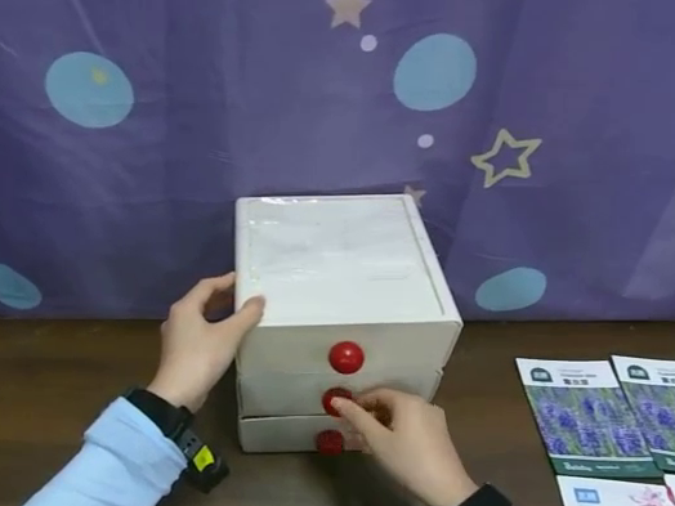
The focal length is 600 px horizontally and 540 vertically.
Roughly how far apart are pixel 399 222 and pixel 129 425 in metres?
0.34

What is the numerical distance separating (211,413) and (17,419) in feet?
0.71

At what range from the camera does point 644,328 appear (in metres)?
0.84

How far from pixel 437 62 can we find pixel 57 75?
0.33 metres

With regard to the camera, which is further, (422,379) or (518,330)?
(518,330)

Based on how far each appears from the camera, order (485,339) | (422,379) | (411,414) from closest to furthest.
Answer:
(411,414)
(422,379)
(485,339)

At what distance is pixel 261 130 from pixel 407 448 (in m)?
0.34

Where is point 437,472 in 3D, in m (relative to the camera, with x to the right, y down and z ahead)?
(0.076, 0.184, 0.448)

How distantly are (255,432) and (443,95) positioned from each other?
0.39 m

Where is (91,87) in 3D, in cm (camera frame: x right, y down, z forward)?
(-21.4, -15.8, 52.9)

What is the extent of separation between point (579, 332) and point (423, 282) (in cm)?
37.9

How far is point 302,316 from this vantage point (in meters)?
0.49

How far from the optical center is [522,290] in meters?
0.77

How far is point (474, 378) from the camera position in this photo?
0.74 m

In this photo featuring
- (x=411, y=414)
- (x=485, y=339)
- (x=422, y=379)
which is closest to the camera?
(x=411, y=414)

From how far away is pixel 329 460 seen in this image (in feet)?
1.98

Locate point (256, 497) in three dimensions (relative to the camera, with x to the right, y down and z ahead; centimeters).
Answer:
(-8.0, 27.2, 57.2)

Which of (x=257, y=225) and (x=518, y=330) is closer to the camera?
(x=257, y=225)

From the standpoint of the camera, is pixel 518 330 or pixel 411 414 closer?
pixel 411 414

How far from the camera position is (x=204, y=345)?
44.3 centimetres

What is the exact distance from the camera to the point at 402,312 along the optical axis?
1.665 ft

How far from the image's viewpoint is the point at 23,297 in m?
0.72

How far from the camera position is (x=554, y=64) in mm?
576
